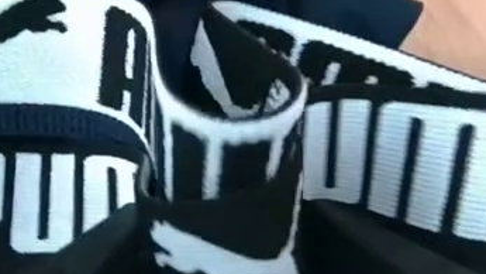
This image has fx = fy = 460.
Query: distance gripper fingertips→the white-lettered waistband located at column 227, row 154? Tell me briefly.
Result: 3.8 cm, roughly.
